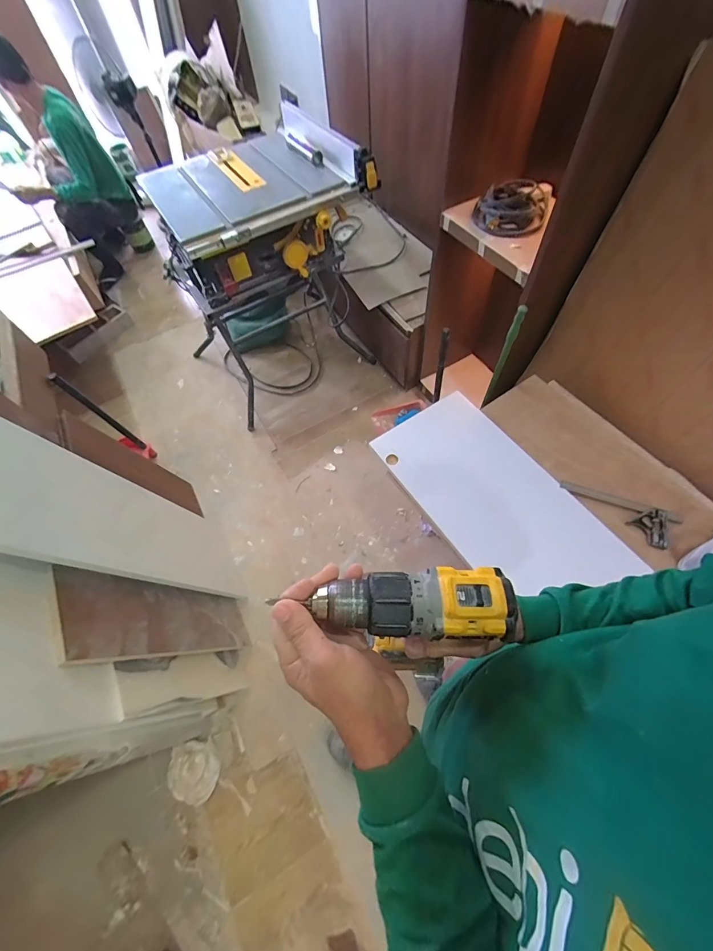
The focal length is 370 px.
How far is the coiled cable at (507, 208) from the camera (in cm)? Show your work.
Edges: (473, 208), (548, 208)
Actual size ~ 23.2 cm
Size in pixels = 548 - 473 = 75 px
Distance = focal length * actual size / size in pixels = 370 * 23.2 / 75 = 114.5 cm
